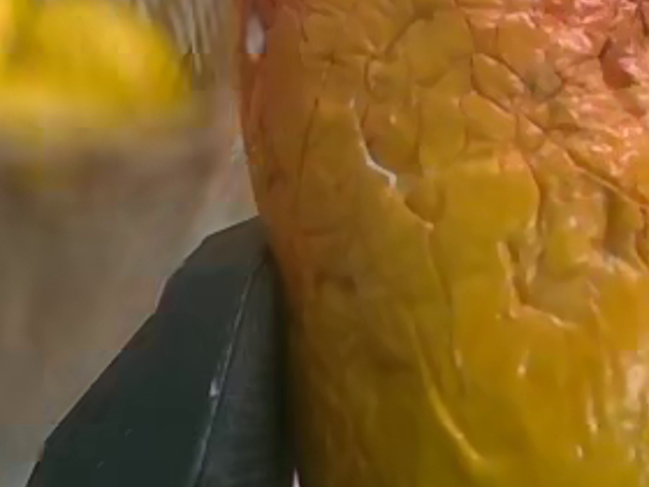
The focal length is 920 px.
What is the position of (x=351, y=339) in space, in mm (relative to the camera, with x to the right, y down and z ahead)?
(2, 7, 71)

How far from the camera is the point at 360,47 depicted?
7.6 cm

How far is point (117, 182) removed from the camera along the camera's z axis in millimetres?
181

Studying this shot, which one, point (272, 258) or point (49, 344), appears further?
point (49, 344)

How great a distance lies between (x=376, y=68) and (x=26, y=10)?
0.841 feet

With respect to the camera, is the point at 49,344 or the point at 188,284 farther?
the point at 49,344

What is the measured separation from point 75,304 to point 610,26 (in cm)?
15.0

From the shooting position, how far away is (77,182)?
0.580 ft

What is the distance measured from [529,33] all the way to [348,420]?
3.4cm

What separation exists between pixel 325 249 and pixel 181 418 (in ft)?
0.059

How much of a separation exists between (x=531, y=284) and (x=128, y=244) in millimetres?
141

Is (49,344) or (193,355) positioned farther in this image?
(49,344)

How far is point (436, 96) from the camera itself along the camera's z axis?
0.072m

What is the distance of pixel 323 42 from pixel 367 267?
21 mm

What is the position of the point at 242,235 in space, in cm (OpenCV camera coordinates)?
(-0.7, -0.1, 8.3)

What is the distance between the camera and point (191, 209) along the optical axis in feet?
0.655

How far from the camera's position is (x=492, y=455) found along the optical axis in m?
0.064

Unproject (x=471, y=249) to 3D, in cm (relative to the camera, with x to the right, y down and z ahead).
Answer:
(1.1, 0.0, 6.7)

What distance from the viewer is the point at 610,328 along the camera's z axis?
0.210 feet

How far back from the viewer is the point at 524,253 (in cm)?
6.6

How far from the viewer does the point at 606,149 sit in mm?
69
